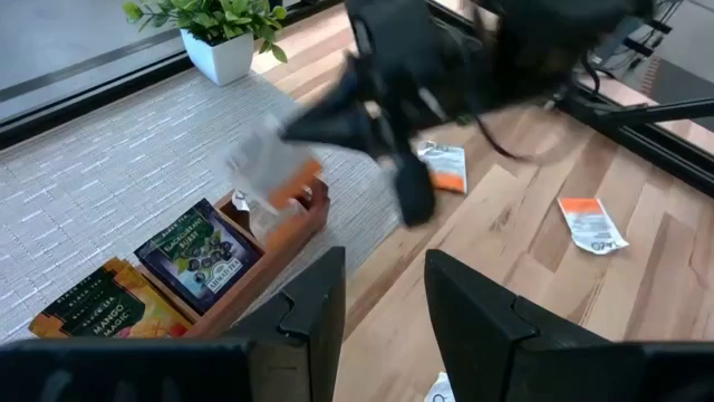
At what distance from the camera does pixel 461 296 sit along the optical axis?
0.080m

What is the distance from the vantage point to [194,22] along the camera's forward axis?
0.408 m

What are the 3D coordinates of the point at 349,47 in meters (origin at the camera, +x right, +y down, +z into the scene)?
(-0.017, -0.263, 0.605)

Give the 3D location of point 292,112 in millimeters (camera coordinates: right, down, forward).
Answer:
(-91, -126, 494)

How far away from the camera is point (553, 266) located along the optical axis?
1.399 ft

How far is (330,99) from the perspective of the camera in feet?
0.877

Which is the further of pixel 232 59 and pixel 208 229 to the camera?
pixel 232 59

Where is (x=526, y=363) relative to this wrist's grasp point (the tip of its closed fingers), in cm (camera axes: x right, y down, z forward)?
(1.6, 0.6, -5.3)

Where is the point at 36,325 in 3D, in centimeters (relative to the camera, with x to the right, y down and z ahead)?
(-21.4, 8.0, 23.7)

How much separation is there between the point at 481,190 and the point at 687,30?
10.407ft

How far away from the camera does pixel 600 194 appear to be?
0.512 metres

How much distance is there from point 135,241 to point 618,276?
545 mm

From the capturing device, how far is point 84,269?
332 mm

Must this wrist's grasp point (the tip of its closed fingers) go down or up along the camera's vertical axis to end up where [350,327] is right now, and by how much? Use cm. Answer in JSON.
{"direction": "down", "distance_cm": 9.9}

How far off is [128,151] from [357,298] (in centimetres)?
31.1

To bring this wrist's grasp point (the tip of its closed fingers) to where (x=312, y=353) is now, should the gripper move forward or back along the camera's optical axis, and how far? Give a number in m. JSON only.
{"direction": "back", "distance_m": 0.051}

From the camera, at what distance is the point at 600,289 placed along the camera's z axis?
1.375ft

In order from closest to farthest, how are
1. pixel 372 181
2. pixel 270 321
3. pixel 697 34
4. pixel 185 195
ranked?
pixel 270 321 < pixel 185 195 < pixel 372 181 < pixel 697 34

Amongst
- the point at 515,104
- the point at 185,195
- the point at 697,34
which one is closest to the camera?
the point at 515,104

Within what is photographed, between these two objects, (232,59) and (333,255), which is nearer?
(333,255)

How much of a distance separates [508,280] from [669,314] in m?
0.200

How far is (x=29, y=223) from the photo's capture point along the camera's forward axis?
0.348 m

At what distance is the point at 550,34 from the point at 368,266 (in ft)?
0.880

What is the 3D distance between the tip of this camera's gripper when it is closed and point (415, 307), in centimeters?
27.7

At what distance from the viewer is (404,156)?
23.6 cm

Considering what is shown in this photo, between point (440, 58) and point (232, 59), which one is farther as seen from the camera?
point (232, 59)

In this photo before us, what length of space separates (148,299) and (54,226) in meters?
0.165
